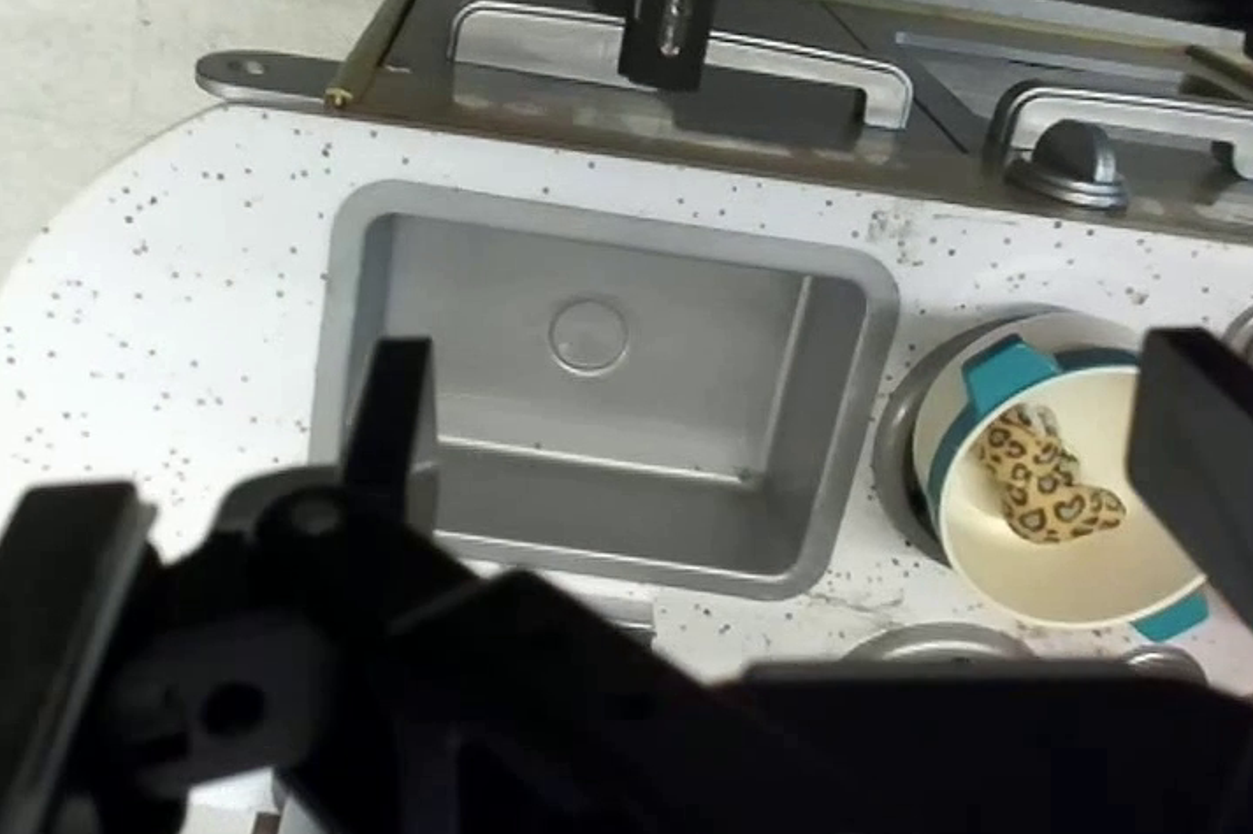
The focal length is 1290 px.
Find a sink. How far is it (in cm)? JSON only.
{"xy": [679, 352], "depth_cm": 66.4}
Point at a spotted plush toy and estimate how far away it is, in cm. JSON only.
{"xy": [1044, 485], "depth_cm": 57.6}
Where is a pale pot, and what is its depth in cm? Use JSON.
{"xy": [1085, 582], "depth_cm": 58.2}
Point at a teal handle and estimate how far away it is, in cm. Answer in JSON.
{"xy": [1004, 373], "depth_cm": 55.6}
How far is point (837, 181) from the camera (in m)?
0.575
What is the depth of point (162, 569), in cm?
11.2
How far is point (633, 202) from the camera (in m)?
0.572
